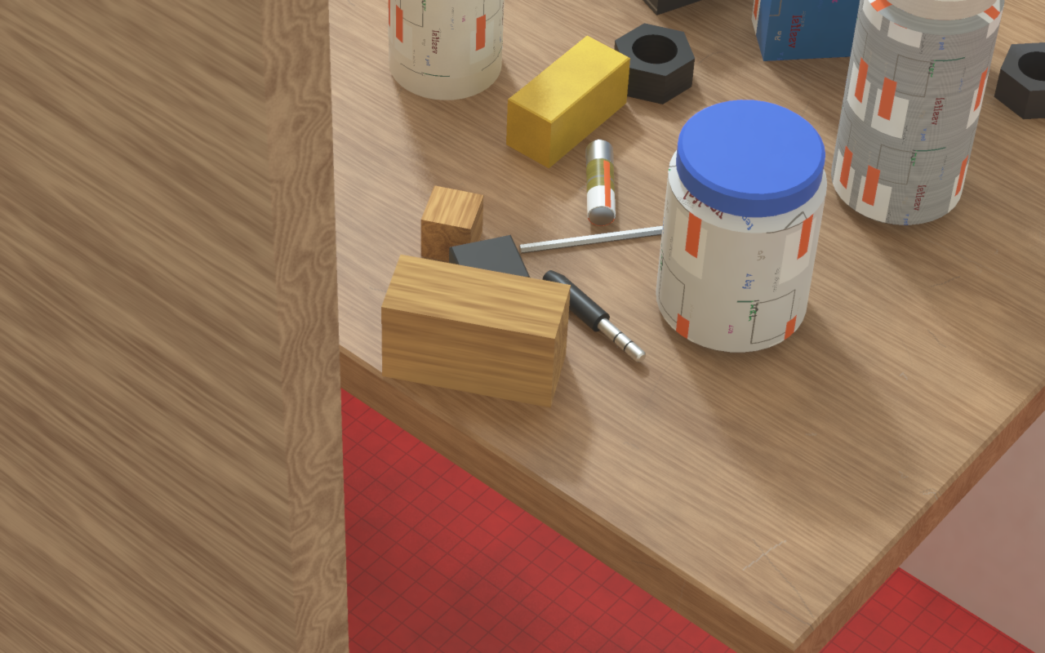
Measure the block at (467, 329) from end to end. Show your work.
True span ≈ 8.8 cm
Endpoints: (381, 313), (565, 347)
Span in pixels = sqrt((565 - 381)^2 + (347 - 313)^2) = 187 px
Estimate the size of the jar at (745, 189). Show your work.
True span ≈ 12.1 cm
Endpoints: (726, 351), (757, 101)
Span in pixels = sqrt((757 - 726)^2 + (351 - 101)^2) = 252 px
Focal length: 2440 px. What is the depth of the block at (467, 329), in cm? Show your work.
Distance from the camera = focal length * true span / span in pixels = 2440 * 8.8 / 187 = 114.8 cm
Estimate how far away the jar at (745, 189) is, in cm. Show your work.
Distance from the camera = focal length * true span / span in pixels = 2440 * 12.1 / 252 = 117.2 cm
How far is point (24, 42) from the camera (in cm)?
56.7
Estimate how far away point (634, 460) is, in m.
1.134
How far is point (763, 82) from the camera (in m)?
1.322
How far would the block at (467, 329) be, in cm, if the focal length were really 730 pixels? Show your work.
Distance from the camera = focal length * true span / span in pixels = 730 * 8.8 / 187 = 34.4 cm
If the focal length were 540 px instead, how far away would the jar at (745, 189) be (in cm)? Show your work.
Distance from the camera = focal length * true span / span in pixels = 540 * 12.1 / 252 = 25.9 cm
